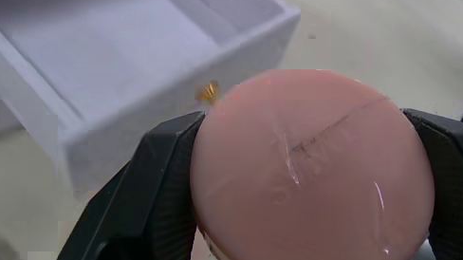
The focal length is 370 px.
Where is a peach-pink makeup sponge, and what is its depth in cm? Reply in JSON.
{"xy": [311, 178], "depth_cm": 7.2}
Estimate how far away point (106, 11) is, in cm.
22.5
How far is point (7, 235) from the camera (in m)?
0.203
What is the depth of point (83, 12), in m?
0.217
